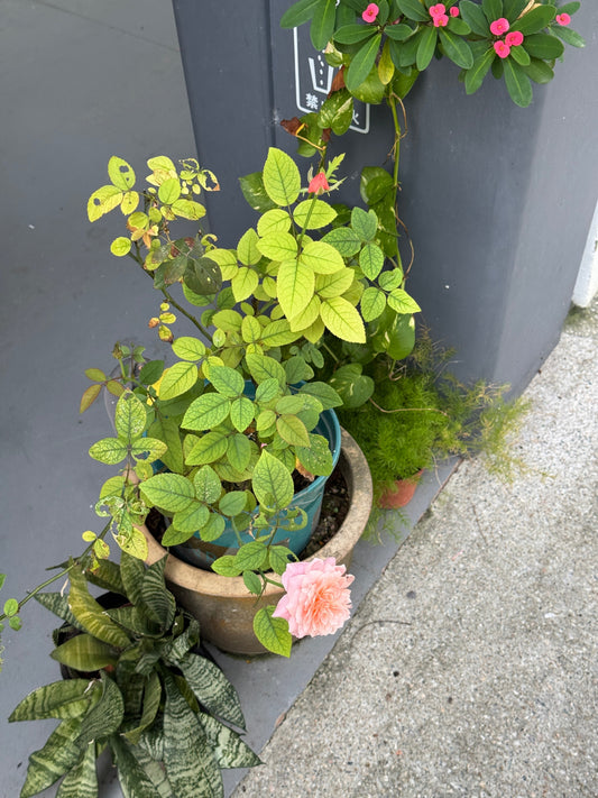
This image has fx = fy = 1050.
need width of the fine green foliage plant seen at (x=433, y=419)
0.31 m
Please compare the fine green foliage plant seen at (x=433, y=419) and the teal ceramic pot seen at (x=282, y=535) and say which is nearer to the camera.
The teal ceramic pot
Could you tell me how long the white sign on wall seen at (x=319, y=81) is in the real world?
0.19 m
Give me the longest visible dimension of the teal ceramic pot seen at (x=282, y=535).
0.25 m
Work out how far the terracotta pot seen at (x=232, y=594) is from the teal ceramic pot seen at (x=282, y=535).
0.10 m
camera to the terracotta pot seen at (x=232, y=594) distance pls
1.41 m
